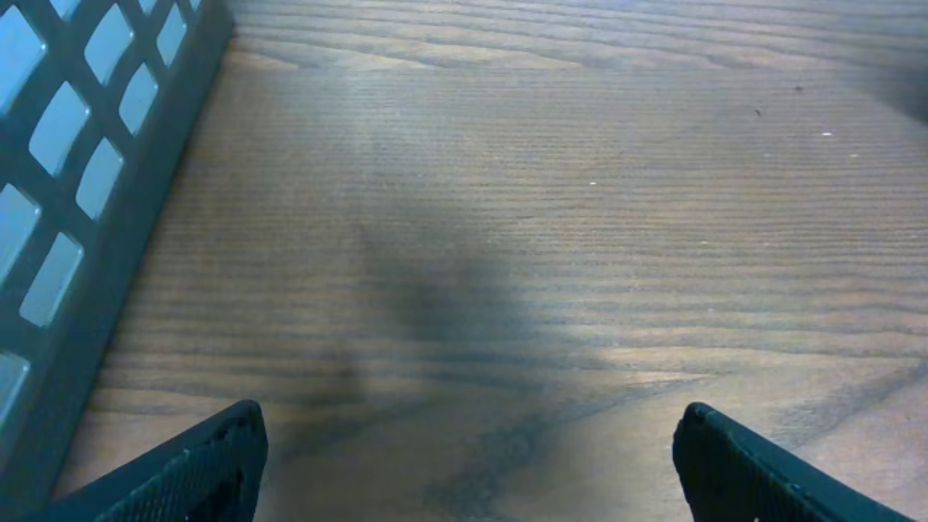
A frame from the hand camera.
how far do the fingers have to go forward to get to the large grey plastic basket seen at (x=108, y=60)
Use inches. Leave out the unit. 3.5
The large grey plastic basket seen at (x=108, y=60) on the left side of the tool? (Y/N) Y
